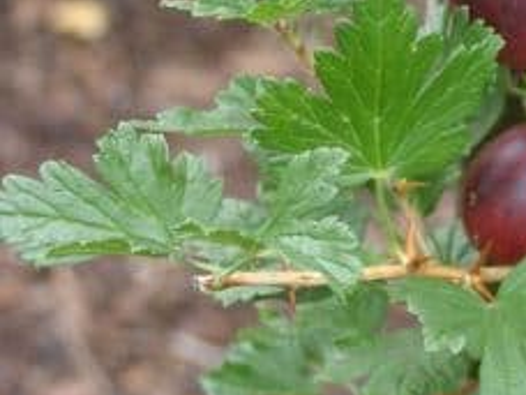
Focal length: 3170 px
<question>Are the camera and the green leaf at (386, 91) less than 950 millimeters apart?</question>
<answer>Yes</answer>
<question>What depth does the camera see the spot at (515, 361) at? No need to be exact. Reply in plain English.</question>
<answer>Close to 460 millimeters.</answer>
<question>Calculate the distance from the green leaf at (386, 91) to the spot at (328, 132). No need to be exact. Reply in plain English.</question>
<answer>Around 11 millimeters, point to point.</answer>
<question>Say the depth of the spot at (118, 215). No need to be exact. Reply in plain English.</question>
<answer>Looks like 461 millimeters.</answer>
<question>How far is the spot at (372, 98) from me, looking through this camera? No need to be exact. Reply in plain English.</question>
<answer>Around 463 millimeters.</answer>
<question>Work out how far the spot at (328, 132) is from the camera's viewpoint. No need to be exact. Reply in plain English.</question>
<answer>That's 465 millimeters.</answer>
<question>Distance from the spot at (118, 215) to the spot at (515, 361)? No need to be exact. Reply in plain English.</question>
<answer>I'd say 61 millimeters.</answer>
